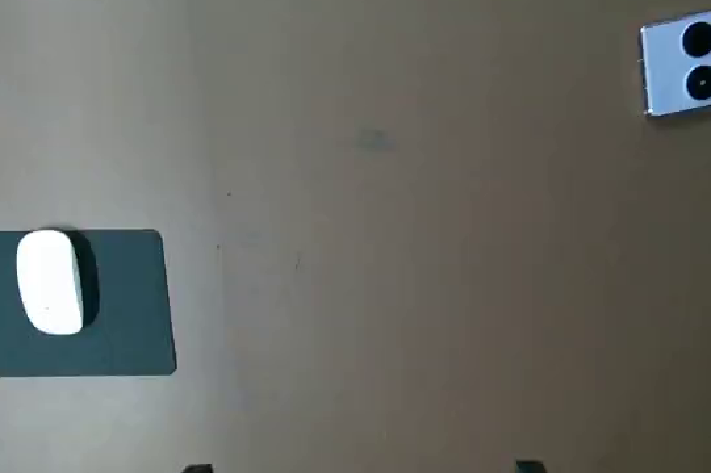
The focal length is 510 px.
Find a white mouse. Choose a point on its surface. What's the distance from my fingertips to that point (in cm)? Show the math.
Where the fingertips would meet: at (369, 465), depth ≈ 15.6 cm
White mouse: at (46, 259), depth ≈ 52.6 cm
Ahead = object depth - fingertip depth = 52.6 - 15.6 = 37.0 cm
Right of the fingertips ≈ -35.7 cm
Down from the fingertips ≈ -8.4 cm
Distance = sqrt(ahead^2 + right^2 + down^2) = sqrt(37.0^2 + (-35.7)^2 + (-8.4)^2) = 52.1 cm
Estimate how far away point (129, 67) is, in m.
0.501
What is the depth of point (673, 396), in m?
0.573
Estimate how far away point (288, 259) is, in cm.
54.1
